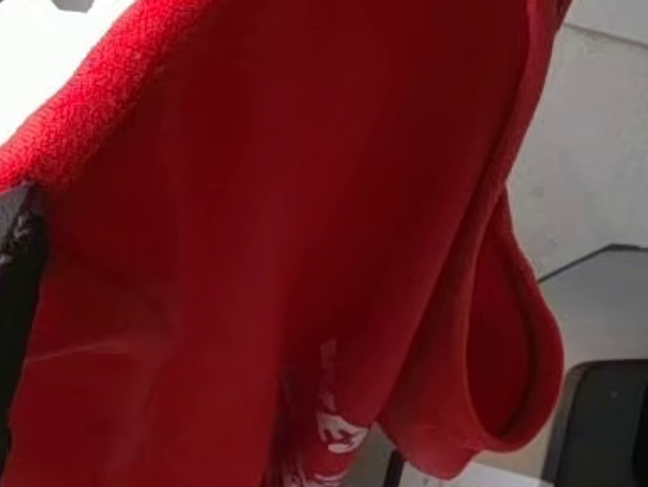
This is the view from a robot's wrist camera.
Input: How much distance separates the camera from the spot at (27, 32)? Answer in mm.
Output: Close to 698 mm.
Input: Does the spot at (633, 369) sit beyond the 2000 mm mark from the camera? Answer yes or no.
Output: no
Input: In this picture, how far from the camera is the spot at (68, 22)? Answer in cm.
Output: Looks like 69.9 cm.
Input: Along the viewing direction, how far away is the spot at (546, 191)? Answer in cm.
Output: It's 105.1 cm away.
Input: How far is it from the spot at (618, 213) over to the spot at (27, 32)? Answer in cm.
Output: Around 59.2 cm.
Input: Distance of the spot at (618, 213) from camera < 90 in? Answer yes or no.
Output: yes
